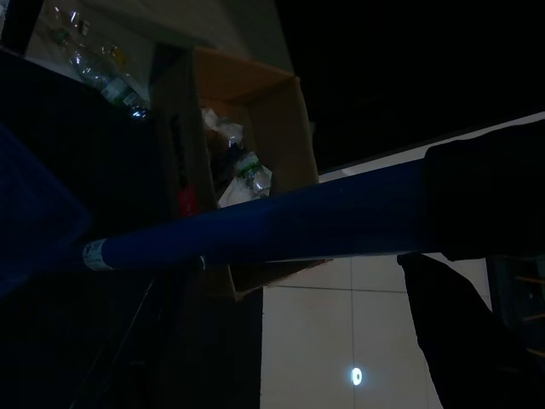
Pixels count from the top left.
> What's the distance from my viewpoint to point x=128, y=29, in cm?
60
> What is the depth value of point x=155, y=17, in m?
0.65
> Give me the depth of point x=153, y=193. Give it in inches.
23
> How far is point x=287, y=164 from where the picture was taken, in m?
0.74
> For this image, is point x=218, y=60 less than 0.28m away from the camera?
no
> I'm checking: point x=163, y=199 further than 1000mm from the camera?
no
